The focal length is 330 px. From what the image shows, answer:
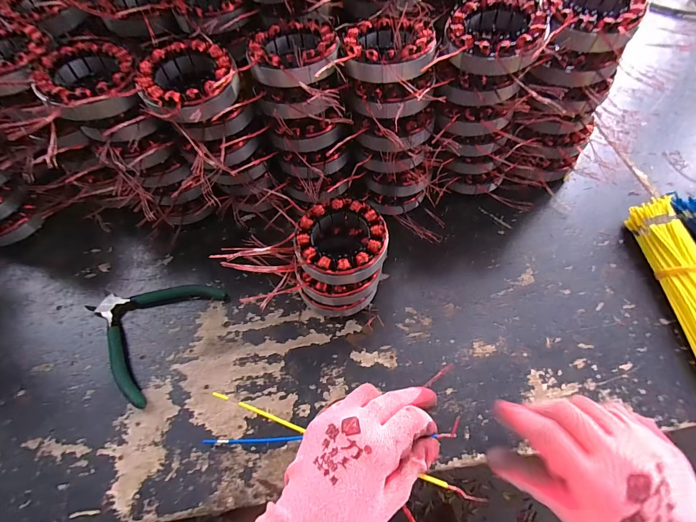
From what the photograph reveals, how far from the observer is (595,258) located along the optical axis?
1.258ft

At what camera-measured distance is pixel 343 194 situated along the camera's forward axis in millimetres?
417

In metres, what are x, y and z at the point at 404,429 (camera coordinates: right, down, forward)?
(0.039, 0.117, 0.231)

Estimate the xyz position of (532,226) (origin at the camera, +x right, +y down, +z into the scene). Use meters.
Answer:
(0.228, -0.043, 0.414)

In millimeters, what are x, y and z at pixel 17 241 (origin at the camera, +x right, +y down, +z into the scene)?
(-414, -24, 419)

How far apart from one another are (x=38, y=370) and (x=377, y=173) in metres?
0.416

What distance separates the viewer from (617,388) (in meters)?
0.311

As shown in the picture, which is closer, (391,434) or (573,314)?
(391,434)

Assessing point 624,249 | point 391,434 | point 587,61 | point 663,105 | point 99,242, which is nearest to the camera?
point 391,434

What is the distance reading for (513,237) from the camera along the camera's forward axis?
0.407m

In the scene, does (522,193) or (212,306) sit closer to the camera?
(212,306)

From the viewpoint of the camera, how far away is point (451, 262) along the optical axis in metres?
0.395

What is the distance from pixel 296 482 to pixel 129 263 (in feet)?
1.100

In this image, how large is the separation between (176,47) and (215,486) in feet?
1.298

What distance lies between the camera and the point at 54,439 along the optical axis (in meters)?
0.313

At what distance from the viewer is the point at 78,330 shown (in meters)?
0.370

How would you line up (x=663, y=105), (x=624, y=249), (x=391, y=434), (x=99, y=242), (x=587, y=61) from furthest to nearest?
(x=663, y=105) → (x=99, y=242) → (x=624, y=249) → (x=587, y=61) → (x=391, y=434)

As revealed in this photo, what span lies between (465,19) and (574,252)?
27.7 centimetres

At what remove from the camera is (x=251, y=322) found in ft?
1.216

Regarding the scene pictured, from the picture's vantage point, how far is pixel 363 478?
0.693 feet

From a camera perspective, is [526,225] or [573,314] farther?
[526,225]

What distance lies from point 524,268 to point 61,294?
54.4cm

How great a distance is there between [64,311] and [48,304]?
0.95 inches
